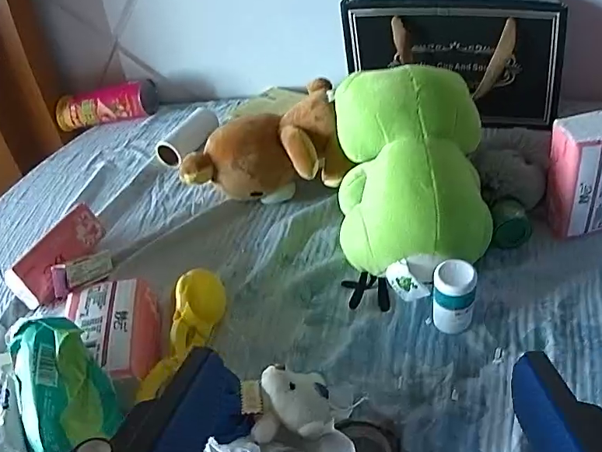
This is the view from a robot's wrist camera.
In a selfie-style mirrored version of this photo, is the large green plush @ <410, 123> on the left side?

yes

Which way, right or left, should the view swing so the shot moves off the large green plush @ <410, 123> and onto the yellow toy @ <198, 313>?

left

If this image were projected onto a see-through screen, is the yellow toy @ <198, 313> on the right or left for viewers behind the screen?

right

